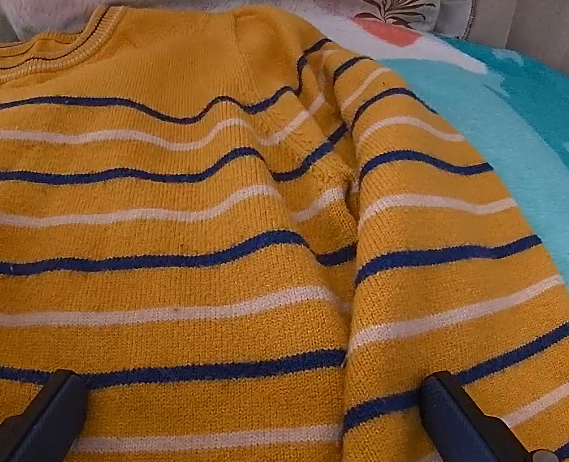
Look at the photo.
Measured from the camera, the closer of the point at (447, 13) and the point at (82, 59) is the point at (82, 59).
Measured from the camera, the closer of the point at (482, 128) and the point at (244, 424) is the point at (244, 424).
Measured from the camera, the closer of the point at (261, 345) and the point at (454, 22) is the point at (261, 345).
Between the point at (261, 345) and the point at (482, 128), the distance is 7.1 inches.
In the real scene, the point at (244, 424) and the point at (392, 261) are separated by 2.5 inches, point to point.
